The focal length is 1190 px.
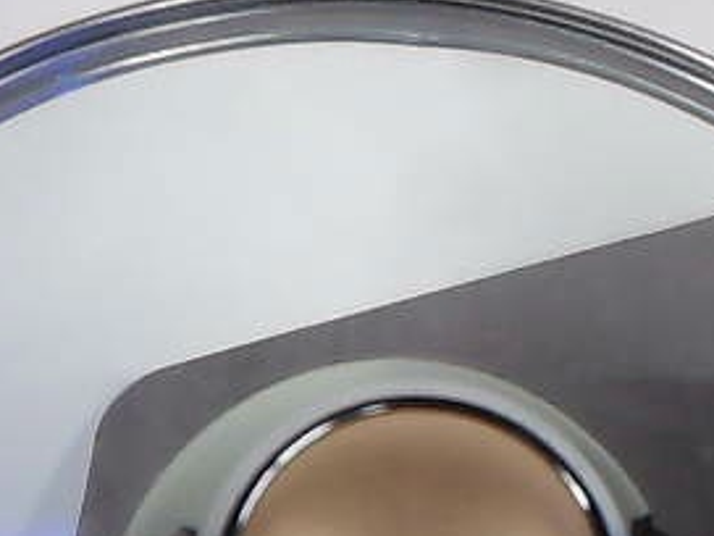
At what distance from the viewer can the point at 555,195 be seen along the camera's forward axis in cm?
74.2

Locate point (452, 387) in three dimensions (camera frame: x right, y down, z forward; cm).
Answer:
(1.0, 1.2, 12.3)

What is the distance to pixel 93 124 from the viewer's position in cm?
71.6

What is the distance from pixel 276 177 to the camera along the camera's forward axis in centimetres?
74.4

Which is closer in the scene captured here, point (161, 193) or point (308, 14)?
point (308, 14)

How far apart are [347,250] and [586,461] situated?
639 millimetres

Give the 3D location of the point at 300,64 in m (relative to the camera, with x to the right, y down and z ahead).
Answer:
(-0.033, -0.121, 0.720)

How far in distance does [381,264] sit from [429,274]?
0.101ft

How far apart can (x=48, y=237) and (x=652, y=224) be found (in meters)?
0.375

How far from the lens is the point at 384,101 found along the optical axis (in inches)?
28.73

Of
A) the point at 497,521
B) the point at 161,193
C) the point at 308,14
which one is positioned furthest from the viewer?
the point at 161,193

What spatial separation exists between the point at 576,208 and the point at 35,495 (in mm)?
411

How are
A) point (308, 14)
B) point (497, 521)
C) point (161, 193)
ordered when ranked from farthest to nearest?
point (161, 193) > point (308, 14) > point (497, 521)

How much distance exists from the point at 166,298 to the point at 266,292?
64 mm

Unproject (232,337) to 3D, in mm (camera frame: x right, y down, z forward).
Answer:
(-81, 46, 781)

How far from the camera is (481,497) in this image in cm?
11.6

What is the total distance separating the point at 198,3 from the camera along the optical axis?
186 mm

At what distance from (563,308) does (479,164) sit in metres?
0.106

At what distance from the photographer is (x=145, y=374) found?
0.794 metres

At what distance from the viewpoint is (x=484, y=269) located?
0.756 meters

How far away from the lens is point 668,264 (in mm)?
720

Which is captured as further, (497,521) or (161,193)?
(161,193)
